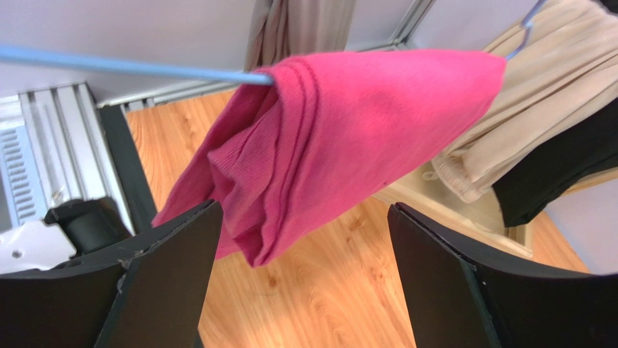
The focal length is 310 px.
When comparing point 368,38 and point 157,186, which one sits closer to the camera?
point 157,186

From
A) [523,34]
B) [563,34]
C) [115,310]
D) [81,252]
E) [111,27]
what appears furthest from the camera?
[111,27]

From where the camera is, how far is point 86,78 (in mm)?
511

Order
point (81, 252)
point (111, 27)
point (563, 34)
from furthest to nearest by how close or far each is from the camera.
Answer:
point (111, 27) > point (563, 34) > point (81, 252)

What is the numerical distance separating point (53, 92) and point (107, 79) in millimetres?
80

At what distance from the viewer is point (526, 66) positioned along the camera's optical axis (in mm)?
382

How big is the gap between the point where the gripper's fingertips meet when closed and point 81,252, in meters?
0.26

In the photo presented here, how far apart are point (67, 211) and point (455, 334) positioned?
0.34 metres

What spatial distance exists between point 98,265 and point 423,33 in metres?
0.88

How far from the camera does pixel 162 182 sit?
0.48 metres

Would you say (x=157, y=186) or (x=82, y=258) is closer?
(x=82, y=258)

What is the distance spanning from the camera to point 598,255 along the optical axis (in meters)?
0.61

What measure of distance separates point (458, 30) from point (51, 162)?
32.45 inches

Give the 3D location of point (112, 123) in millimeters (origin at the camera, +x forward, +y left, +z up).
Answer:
(511, 318, 82)

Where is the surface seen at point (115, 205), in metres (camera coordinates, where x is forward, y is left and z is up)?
(0.440, 0.270, -0.047)

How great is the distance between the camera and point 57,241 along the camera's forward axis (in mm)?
275

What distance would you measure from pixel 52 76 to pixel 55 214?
0.32m

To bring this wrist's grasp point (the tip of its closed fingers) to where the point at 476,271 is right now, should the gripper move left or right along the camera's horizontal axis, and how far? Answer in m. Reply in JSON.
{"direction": "right", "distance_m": 0.040}

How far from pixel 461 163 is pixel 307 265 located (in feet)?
0.93

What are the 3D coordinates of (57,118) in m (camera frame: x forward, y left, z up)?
(0.478, 0.384, 0.084)

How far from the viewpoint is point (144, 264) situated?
8.1 cm

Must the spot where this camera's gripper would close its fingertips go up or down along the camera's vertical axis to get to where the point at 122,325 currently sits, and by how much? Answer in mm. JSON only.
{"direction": "down", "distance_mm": 18}

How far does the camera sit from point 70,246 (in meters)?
0.28

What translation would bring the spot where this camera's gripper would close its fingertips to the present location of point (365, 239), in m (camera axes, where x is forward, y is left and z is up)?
(0.377, -0.103, -0.095)

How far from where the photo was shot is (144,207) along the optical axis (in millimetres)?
461

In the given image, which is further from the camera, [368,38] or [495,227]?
[368,38]

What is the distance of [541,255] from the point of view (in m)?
0.61
